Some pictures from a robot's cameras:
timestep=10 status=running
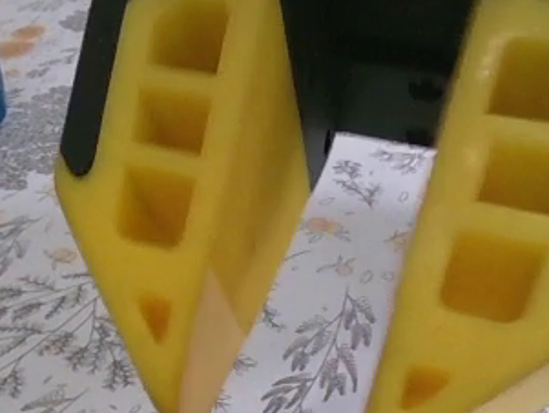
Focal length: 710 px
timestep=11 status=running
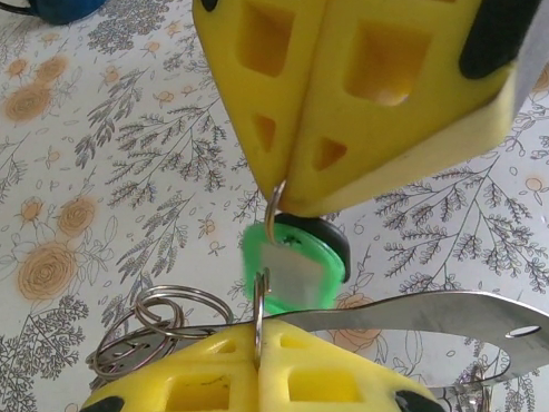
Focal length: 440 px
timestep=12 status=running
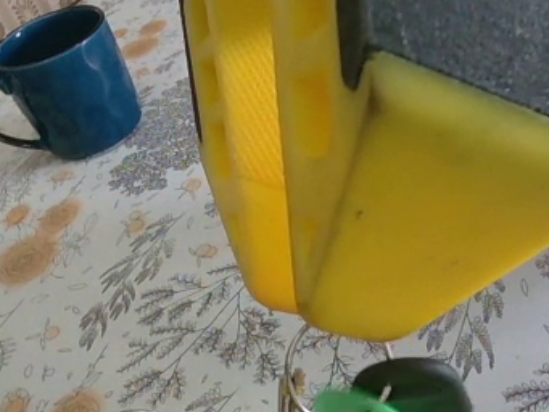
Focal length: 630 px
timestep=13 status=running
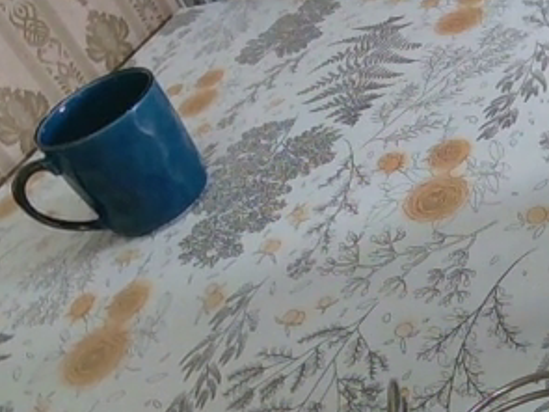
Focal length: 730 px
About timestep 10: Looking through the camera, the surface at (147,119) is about 102 mm away.
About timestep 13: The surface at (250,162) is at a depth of 538 mm.
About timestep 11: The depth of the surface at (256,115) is 70 mm.
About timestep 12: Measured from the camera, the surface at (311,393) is 281 mm away.
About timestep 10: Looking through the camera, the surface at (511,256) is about 87 mm away.
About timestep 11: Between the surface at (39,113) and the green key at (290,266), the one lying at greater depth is the surface at (39,113).
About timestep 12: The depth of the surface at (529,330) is 279 mm.
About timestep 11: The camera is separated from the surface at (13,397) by 240 mm.
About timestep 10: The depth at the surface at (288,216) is 133 mm.
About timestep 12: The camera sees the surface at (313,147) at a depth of 74 mm.
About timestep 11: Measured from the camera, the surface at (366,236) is 266 mm away.
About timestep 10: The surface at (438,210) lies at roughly 87 mm from the camera.
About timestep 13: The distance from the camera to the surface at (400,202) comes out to 425 mm.
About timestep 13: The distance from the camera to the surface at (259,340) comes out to 390 mm.
